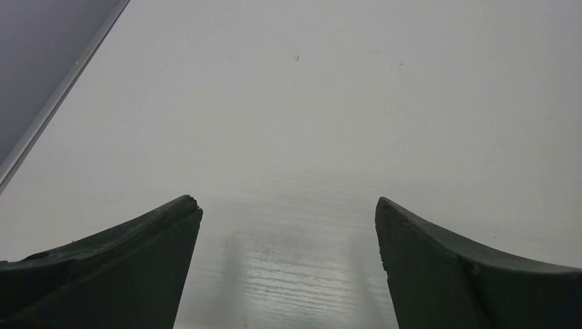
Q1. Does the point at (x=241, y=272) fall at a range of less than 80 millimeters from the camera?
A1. no

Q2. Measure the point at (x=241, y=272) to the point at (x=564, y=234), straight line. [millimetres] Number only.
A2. 200

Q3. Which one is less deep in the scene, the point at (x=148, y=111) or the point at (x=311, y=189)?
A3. point at (x=311, y=189)

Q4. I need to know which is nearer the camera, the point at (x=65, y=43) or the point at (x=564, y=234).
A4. point at (x=564, y=234)

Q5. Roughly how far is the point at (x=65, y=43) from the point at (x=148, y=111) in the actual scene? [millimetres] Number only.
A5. 158

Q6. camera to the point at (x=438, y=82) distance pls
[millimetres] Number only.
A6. 245

